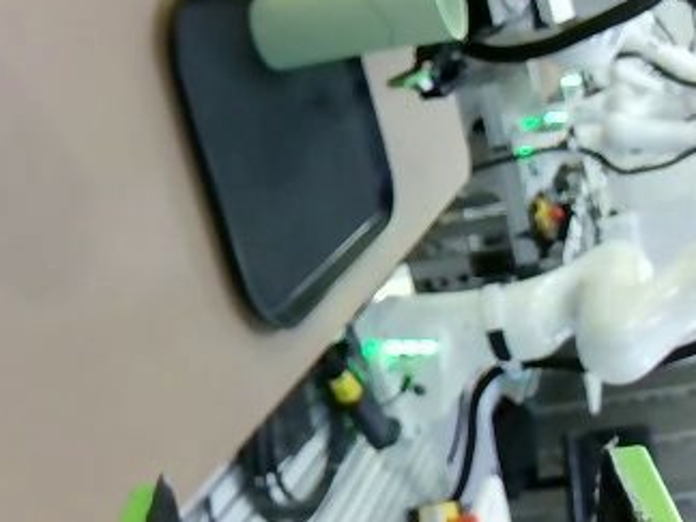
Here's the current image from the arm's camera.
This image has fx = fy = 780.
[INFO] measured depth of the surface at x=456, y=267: 2708 mm
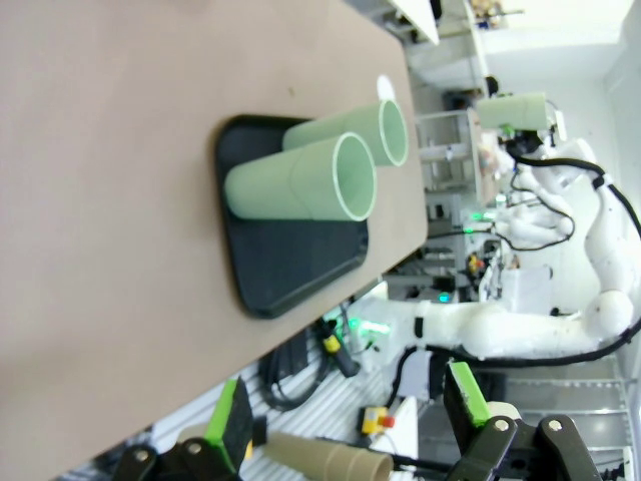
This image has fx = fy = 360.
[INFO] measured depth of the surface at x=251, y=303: 449 mm
